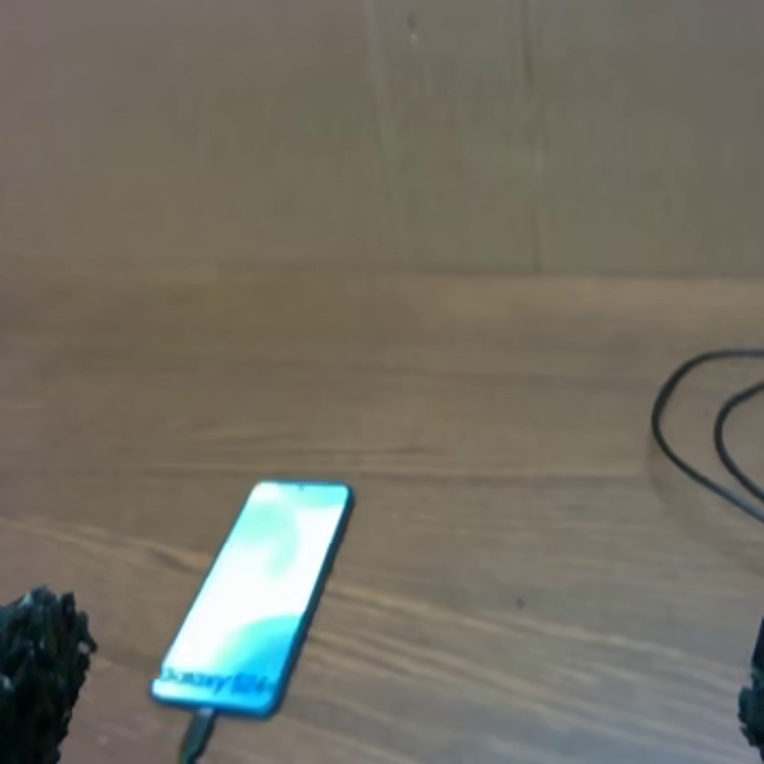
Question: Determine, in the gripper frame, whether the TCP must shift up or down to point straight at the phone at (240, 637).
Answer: down

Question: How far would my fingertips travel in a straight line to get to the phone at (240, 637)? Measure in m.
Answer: 0.330 metres

